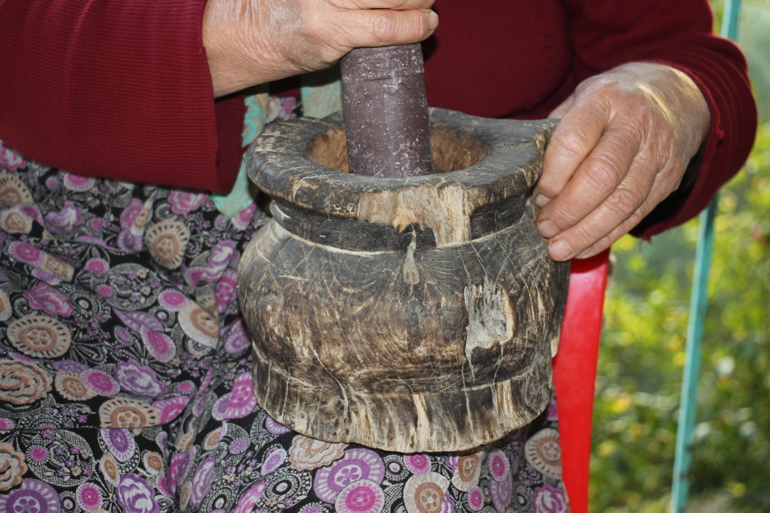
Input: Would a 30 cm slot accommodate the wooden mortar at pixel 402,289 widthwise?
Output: yes
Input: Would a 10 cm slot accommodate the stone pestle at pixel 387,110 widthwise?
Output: yes
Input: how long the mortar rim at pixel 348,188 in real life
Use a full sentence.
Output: From one end to the other, the mortar rim at pixel 348,188 is roughly 19.6 cm.
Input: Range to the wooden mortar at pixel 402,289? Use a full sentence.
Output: The camera is separated from the wooden mortar at pixel 402,289 by 72.8 cm.
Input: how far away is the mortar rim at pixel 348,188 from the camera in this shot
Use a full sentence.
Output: The mortar rim at pixel 348,188 is at a depth of 72.0 cm.
